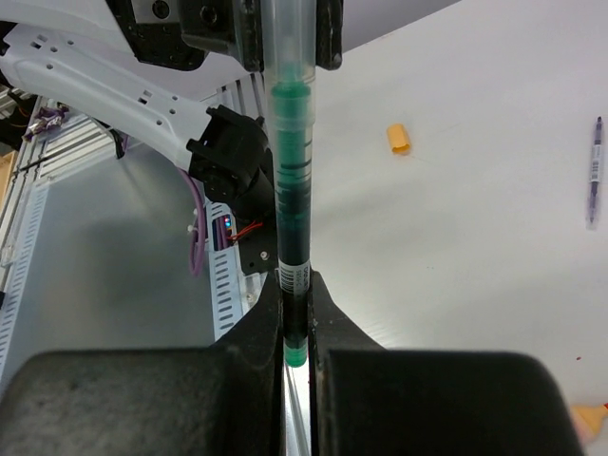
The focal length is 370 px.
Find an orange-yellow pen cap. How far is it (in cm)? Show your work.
Pixel: (397, 133)
Edge pixels: (394, 124), (404, 154)
Apparent size = √((404 − 394)² + (154 − 124)²) = 32 px
Physical size ≈ 4.3 cm
Depth = focal length × physical size / apparent size = 370 × 4.3 / 32 = 49.7 cm
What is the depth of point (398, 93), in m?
0.54
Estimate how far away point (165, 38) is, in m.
0.24
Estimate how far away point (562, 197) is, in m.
0.38
